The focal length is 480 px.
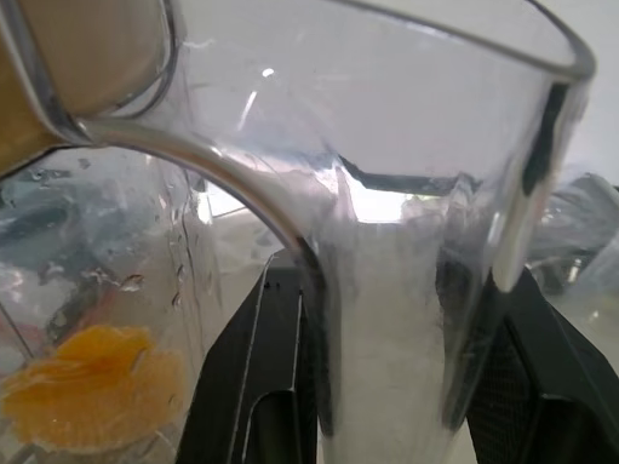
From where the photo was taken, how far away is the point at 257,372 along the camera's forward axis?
0.06m

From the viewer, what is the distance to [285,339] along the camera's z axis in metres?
0.07

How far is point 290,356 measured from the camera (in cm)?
6.6

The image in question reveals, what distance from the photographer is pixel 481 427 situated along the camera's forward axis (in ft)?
0.25

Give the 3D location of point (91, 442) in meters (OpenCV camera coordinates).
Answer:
(-0.049, 0.048, 0.106)

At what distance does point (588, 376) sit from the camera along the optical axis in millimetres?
64

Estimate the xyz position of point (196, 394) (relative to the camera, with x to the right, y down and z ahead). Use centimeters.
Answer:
(-1.4, 2.1, 6.1)

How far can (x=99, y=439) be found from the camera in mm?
107

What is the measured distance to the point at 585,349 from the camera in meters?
0.08

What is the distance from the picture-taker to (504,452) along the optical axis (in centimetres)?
6.6

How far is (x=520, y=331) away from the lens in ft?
0.21
